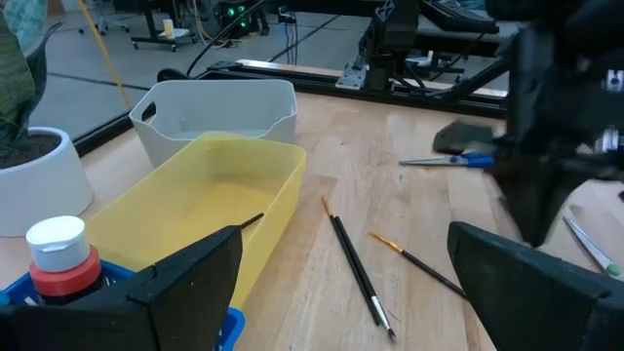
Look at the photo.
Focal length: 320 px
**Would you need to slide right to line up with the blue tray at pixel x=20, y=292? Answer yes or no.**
No

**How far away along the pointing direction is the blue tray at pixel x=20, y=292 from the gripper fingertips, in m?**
~0.06 meters

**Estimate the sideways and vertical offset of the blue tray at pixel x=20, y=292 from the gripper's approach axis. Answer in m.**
0.20 meters to the left; 0.08 meters down

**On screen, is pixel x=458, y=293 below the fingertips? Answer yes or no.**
Yes

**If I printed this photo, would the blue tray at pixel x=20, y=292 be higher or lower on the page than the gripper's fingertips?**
Lower

